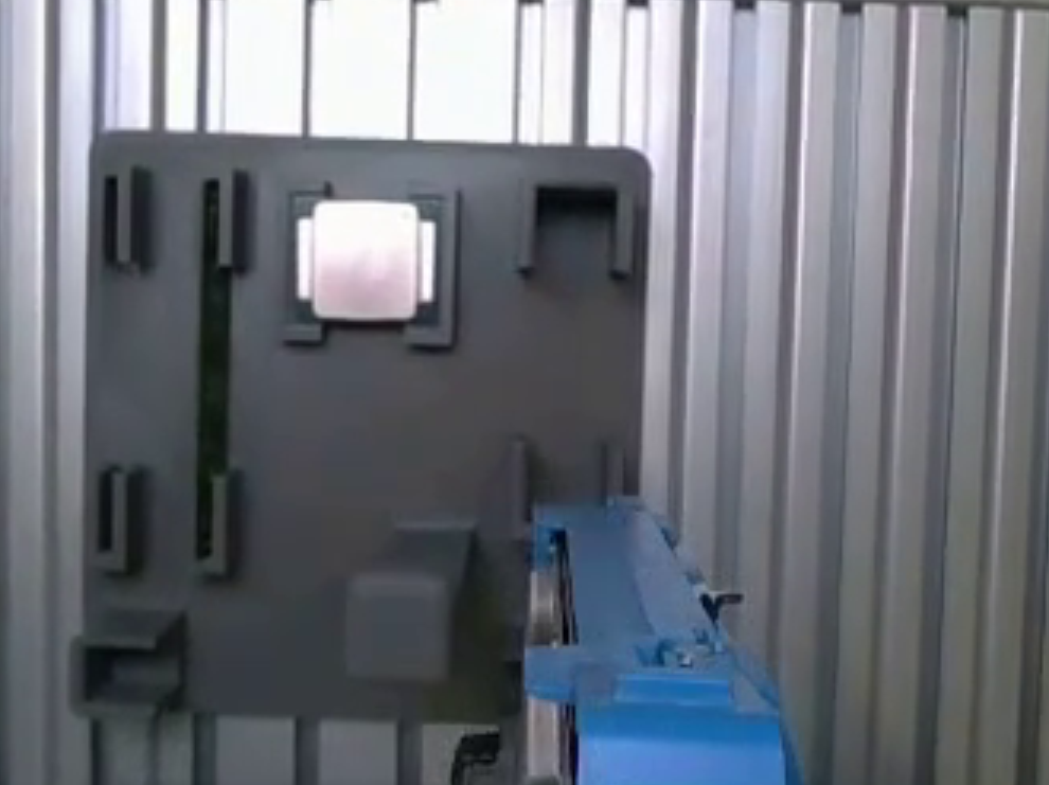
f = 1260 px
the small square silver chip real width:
4.3 cm
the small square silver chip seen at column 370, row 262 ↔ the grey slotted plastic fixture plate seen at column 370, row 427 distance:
6.1 cm
